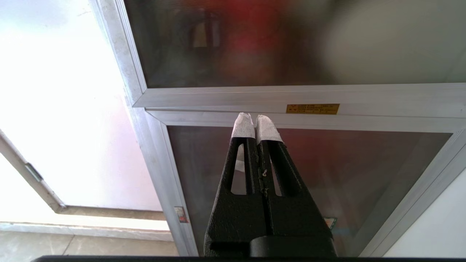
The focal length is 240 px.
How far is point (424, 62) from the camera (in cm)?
33.5
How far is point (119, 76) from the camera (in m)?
0.393
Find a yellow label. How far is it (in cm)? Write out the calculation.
Position in the image: (311, 108)
Opposite edges: (286, 109), (338, 109)
Size in the image = 338 - 286 = 52 px
True size ≈ 8.4 cm
Distance = focal length · true size / size in the image = 240 · 8.4 / 52 = 38.8 cm
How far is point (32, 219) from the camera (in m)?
1.124
